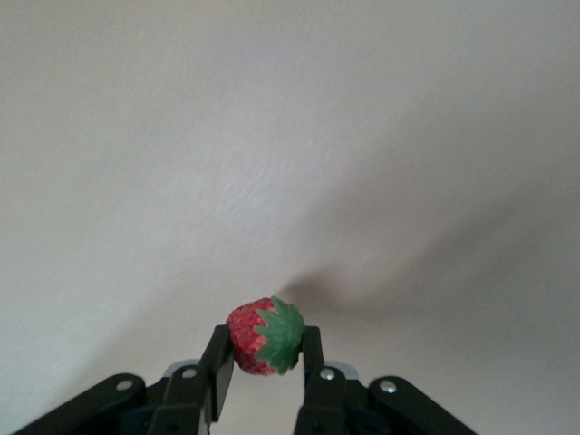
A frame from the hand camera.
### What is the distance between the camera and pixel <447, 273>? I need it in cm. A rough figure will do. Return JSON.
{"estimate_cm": 19}

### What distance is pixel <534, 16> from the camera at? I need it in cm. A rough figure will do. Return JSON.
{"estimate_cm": 18}

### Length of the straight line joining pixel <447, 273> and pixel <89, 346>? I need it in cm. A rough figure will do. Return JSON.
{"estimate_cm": 24}

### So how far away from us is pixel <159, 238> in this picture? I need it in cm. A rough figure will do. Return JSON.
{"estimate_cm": 22}

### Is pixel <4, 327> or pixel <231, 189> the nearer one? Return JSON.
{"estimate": "pixel <231, 189>"}

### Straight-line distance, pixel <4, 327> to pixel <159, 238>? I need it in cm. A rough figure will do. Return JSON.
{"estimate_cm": 14}

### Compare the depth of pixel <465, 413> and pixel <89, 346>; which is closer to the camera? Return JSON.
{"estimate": "pixel <465, 413>"}

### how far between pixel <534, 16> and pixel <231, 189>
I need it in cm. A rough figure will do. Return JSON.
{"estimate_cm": 18}

